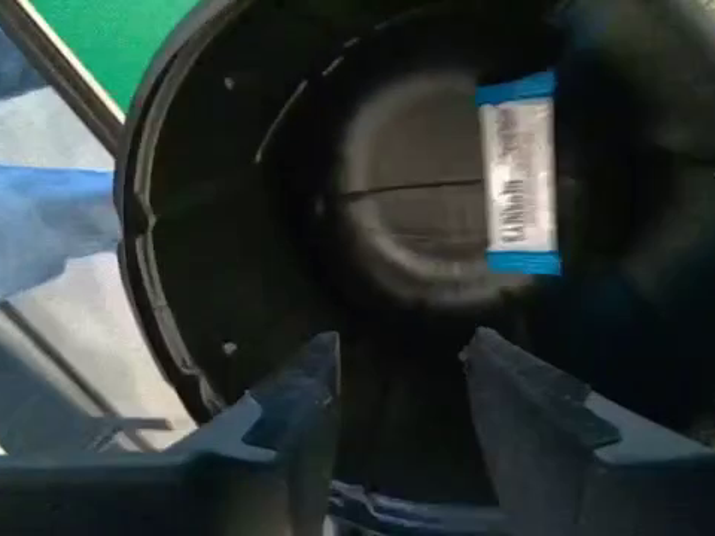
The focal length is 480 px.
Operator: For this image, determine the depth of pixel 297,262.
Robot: Depth: 23.0 cm.
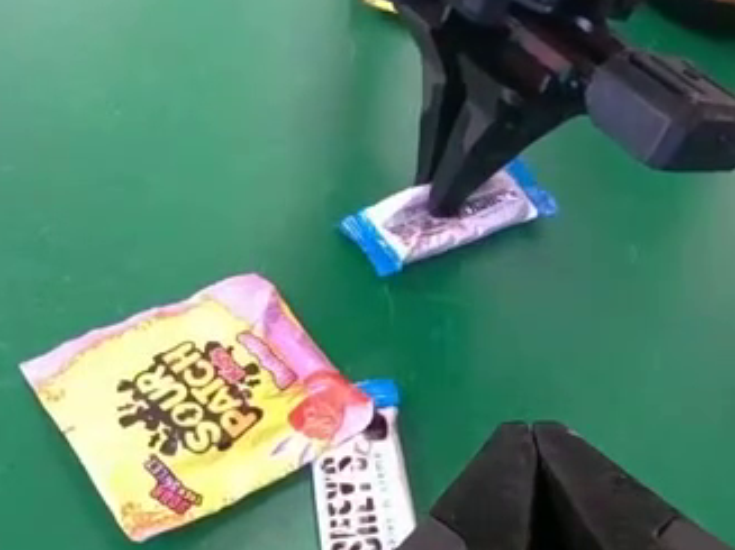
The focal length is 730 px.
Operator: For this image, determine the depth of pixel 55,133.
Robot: Depth: 30.1 cm.
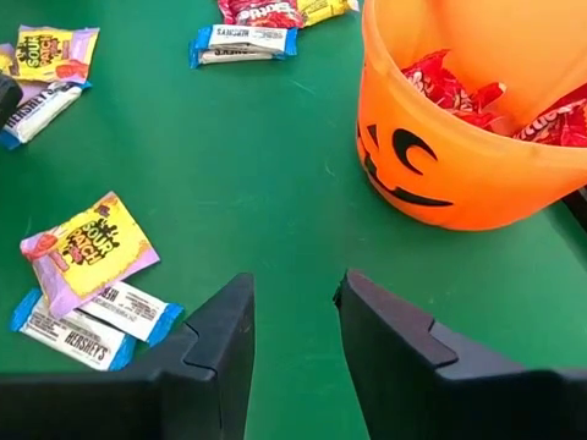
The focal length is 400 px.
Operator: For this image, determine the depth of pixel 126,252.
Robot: Depth: 29.1 cm.
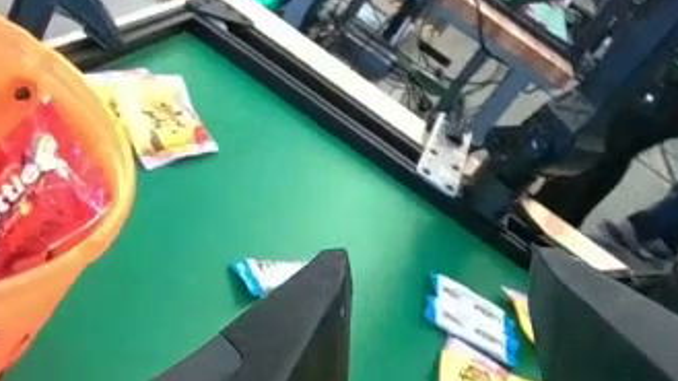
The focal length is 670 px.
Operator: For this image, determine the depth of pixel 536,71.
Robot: Depth: 161.3 cm.
